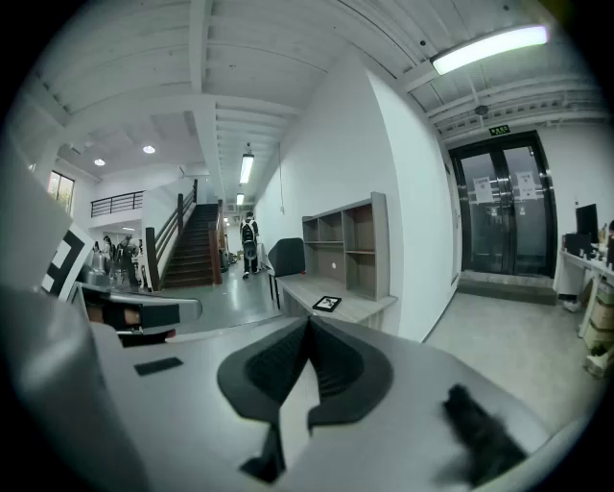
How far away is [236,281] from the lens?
2.95 meters

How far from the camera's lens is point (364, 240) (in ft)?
3.18

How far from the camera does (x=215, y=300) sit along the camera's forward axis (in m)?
1.92

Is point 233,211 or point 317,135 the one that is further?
point 233,211

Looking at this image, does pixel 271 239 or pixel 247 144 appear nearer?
pixel 247 144

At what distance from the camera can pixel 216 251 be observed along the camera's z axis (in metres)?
2.64

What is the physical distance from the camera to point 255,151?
8.055ft

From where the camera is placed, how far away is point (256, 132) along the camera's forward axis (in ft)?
6.39

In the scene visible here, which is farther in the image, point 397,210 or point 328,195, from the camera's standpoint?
point 328,195

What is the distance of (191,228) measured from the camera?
3522 mm

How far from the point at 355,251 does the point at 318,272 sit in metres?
0.72

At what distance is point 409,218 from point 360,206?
0.30 metres

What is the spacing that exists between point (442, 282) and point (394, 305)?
99.3 cm

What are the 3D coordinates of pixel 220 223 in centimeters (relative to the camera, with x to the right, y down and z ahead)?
(-266.5, -66.7, 384.5)

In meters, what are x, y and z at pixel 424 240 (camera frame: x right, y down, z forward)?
(0.812, -0.038, 0.873)

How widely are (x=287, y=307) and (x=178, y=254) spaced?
3.40 metres

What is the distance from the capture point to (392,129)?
71.0 cm

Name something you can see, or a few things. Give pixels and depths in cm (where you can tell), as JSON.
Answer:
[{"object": "green sign", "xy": [498, 130]}, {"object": "staircase", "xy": [193, 249], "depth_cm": 304.0}]
